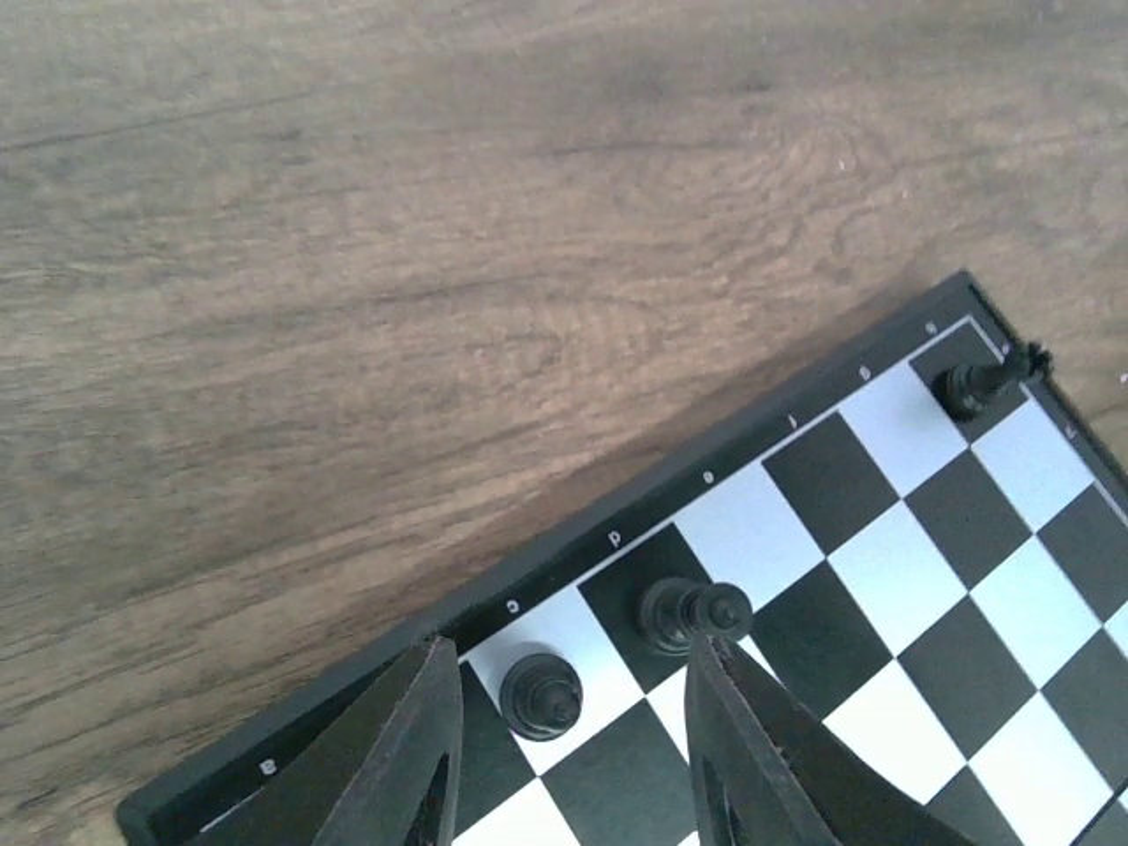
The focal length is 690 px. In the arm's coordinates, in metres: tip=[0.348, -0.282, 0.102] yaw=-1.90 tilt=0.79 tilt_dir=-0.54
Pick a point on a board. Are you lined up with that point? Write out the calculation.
Board: pixel (929, 564)
Going straight down, the gripper lands at: (516, 675)
Offset right in the image ~ 0.117 m
Offset up in the image ~ 0.027 m
Image right, in the arm's axes = (cos(yaw), sin(yaw)) = (cos(-1.90), sin(-1.90)) = (-0.323, -0.946)
Image up, in the arm's axes = (-sin(yaw), cos(yaw)) = (0.946, -0.323)
Move = offset right * image right + offset up * image up = 0.117 * (-0.323, -0.946) + 0.027 * (0.946, -0.323) = (-0.012, -0.119) m
Goal = tip + move = (0.348, -0.282) + (-0.012, -0.119) = (0.336, -0.401) m
Length of the move = sqrt((-0.012)**2 + (-0.119)**2) = 0.120 m
Lined up (within 0.02 m)? 0.120 >= 0.02, so no
